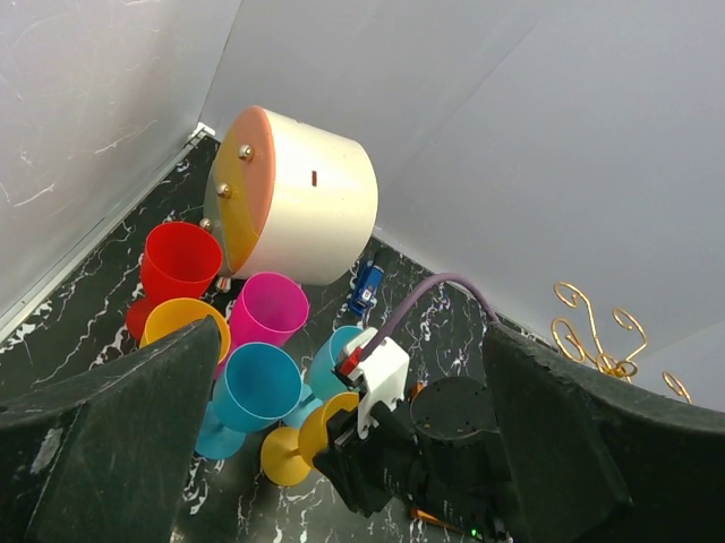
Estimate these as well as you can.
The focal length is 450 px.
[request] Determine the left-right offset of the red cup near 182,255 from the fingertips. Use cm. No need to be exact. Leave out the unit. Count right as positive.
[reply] -21
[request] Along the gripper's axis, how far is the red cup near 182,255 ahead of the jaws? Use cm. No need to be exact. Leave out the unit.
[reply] 28
